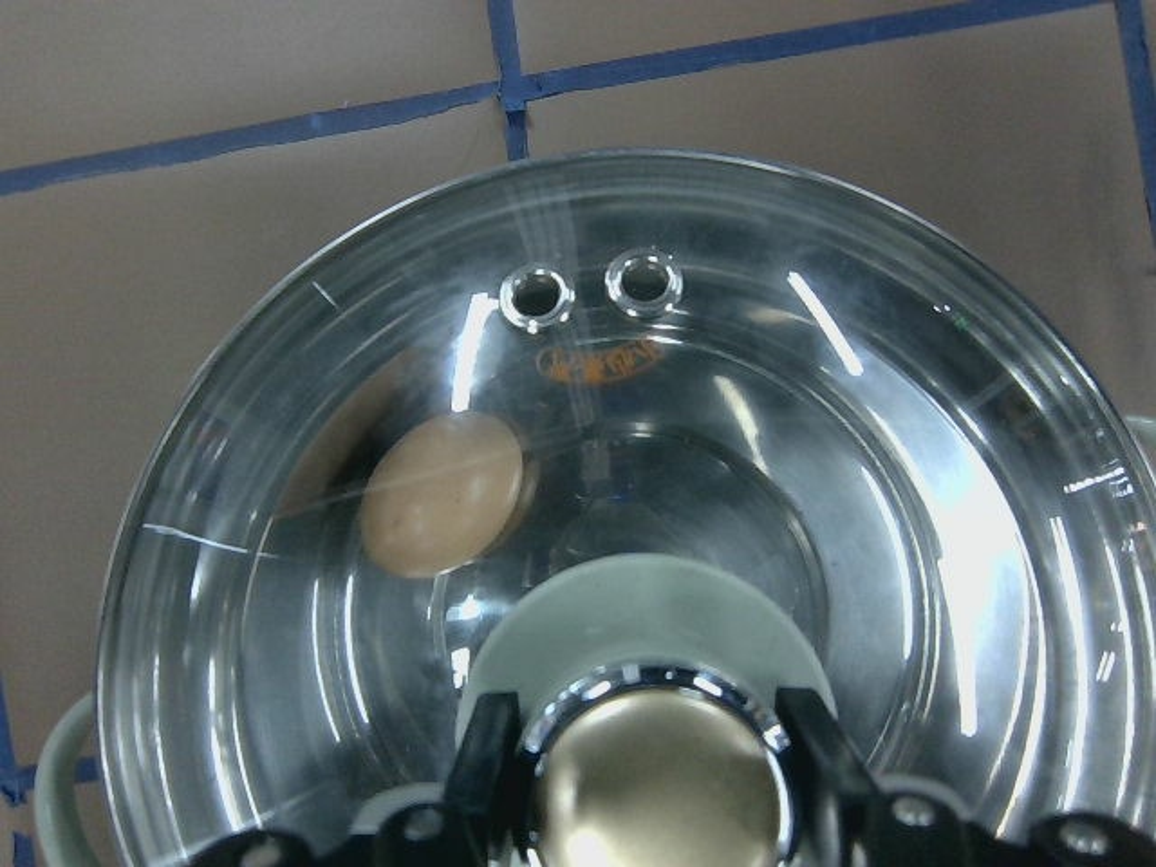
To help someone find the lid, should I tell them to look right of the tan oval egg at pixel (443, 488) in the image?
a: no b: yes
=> b
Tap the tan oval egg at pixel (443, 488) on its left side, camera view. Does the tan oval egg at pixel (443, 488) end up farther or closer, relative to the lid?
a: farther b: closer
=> b
